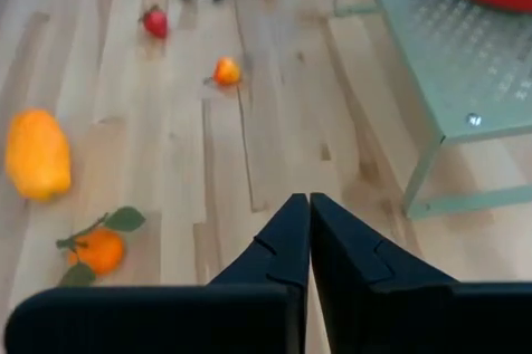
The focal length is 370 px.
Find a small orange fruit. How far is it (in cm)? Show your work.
Pixel: (100, 246)
Edges: (91, 266), (106, 228)
Size in the image = sqrt((106 - 91)**2 + (266 - 228)**2) = 41 px
True size ~ 3.4 cm
Depth = focal length * true size / size in the image = 370 * 3.4 / 41 = 30.7 cm
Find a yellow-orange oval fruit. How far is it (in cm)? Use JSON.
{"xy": [38, 162], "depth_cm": 34.6}
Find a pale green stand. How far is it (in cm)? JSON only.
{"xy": [522, 74], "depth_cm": 24.7}
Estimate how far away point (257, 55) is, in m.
0.464
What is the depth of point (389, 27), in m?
0.287
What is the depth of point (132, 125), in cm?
41.4
